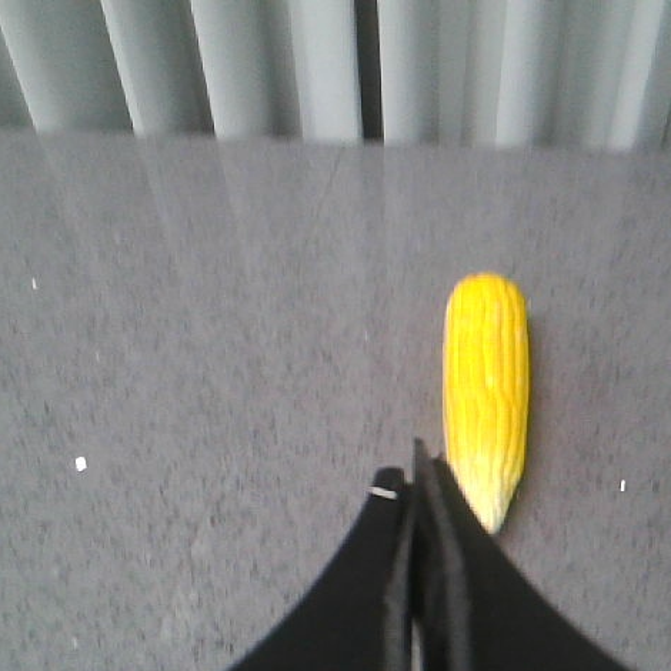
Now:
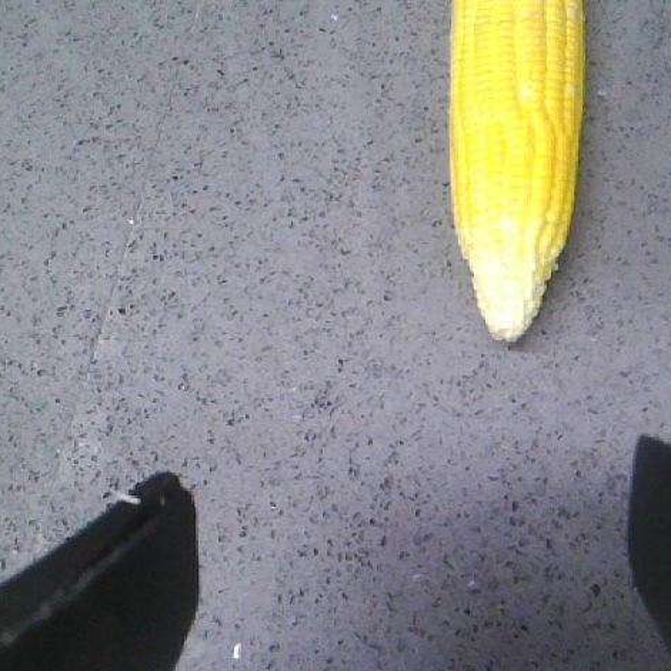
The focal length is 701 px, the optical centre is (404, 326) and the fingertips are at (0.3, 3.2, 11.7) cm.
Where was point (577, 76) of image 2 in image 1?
[523, 373]
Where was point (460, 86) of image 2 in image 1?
[449, 377]
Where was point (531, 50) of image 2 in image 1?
[493, 357]
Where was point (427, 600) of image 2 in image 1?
out of view
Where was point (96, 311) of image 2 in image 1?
[194, 521]
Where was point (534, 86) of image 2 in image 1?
[496, 378]
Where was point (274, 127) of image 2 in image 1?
[324, 403]
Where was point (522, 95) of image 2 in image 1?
[488, 384]
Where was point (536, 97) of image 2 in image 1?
[497, 385]
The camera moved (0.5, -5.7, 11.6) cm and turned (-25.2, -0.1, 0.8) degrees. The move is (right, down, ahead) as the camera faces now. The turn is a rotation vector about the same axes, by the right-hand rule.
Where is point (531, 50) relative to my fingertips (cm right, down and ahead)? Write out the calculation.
In image 1: (493, 357)
Lens distortion: small
Without the rotation = (493, 357) rotated by (25.2, 0.1, -0.8) degrees = (500, 32)
Disparity in x = 500 - 531 = -31 px
Pixels from centre = 500 - 404 = 96 px
Depth = (focal length * move right - pixels from centre * move ahead) / disparity = (701 * 0.5 - 96 * 11.6) / (-31) = (350.5 - 1113.6) / (-31) = -763.1 / (-31) = 24.6 cm
Right of the camera ~ 4.4 cm
Down from the camera ~ -9.5 cm
Offset = (right, down, depth) - fingertips = (4.4, -9.5, 24.6) - (0.3, 3.2, 11.7) = (4.1, -12.7, 12.9) cm
Is that point where the fingertips would close? no
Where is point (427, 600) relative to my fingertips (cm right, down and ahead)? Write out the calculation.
In image 1: out of view, so can't triangulate
Depth by eye ~ 21.3 cm
Right of the camera = (x - centre x) * depth / focal length = (427 - 404) * 21.3 / 701 = 0.7 cm
Down from the camera = (y - centre y) * depth / focal length = (600 - 326) * 21.3 / 701 = 8.3 cm
Offset = (right, down, depth) - fingertips = (0.7, 8.3, 21.3) - (0.3, 3.2, 11.7) = (0.4, 5.1, 9.6) cm
Is that point where the fingertips would close? no
